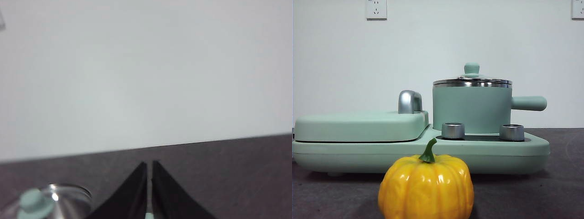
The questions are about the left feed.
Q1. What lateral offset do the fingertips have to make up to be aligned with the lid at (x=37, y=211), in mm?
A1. 151 millimeters left.

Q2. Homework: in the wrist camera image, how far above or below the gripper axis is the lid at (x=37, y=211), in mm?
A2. 174 millimeters down.

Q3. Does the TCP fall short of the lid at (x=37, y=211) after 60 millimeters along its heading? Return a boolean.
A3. True

